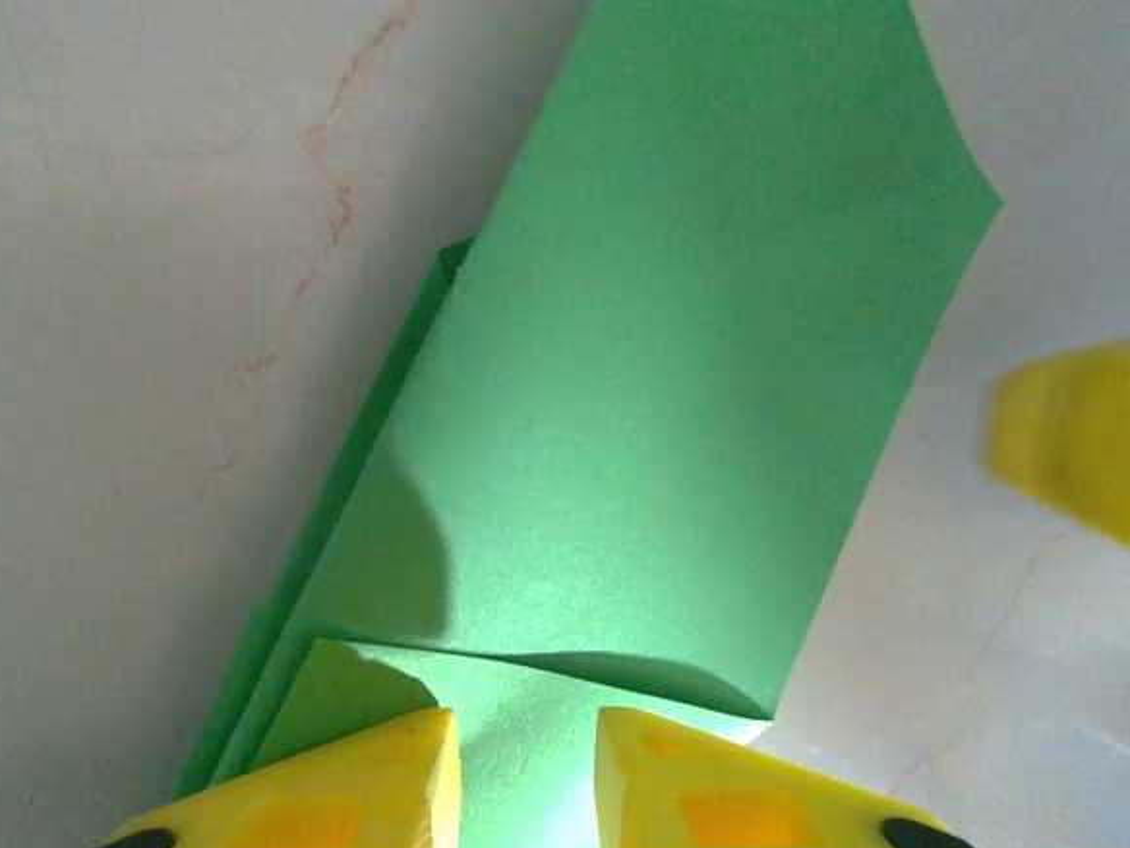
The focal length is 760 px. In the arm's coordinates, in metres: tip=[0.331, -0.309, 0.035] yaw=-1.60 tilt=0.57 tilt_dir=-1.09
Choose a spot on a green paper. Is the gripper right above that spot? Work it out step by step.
Green paper: pixel (527, 725)
Where the gripper would land: (499, 721)
Error right in the picture: about 0.004 m
Error up in the picture: about -0.002 m
Picture right, in the arm's axes = (cos(yaw), sin(yaw)) = (cos(-1.60), sin(-1.60)) = (-0.029, -1.000)
Picture up, in the arm's axes = (-sin(yaw), cos(yaw)) = (1.000, -0.029)
Move = error right * picture right + error up * picture up = 0.004 * (-0.029, -1.000) + (-0.002) * (1.000, -0.029) = (-0.002, -0.004) m
Goal = tip + move = (0.331, -0.309) + (-0.002, -0.004) = (0.329, -0.313) m
Distance to move = sqrt((-0.002)^2 + (-0.004)^2) = 0.004 m
Lined up (within 0.02 m)? 0.004 < 0.02, so yes
